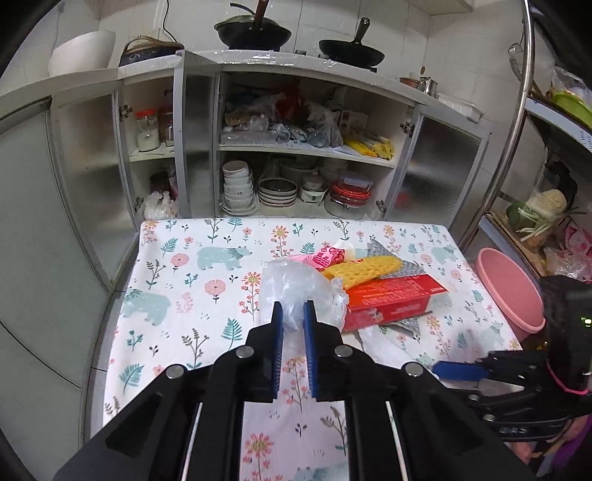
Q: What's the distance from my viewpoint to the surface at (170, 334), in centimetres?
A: 17.7 centimetres
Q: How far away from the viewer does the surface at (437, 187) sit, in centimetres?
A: 68.7 centimetres
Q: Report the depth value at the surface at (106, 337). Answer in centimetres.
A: 52.6 centimetres
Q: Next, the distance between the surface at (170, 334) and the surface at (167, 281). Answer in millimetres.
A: 68 millimetres
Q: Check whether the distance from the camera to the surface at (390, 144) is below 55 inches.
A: Yes
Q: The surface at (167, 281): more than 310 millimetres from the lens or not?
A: No
